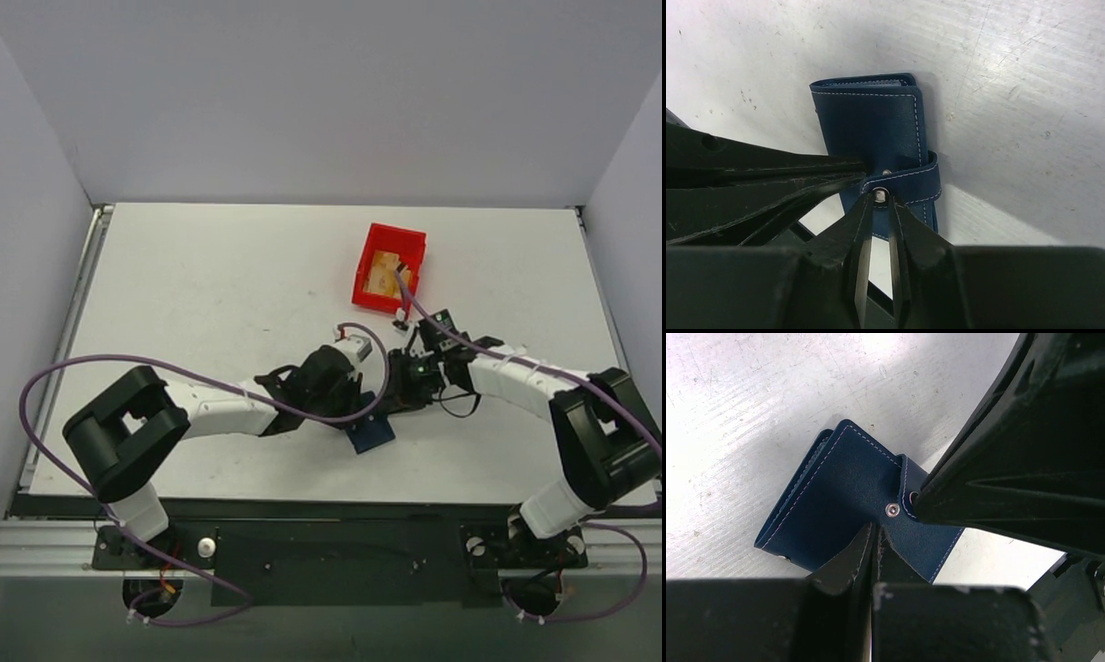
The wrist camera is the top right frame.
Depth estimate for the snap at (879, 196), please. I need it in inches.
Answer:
roughly 6.0 in
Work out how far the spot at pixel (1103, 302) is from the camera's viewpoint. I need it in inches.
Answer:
roughly 1.2 in
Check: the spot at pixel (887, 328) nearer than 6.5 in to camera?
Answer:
no
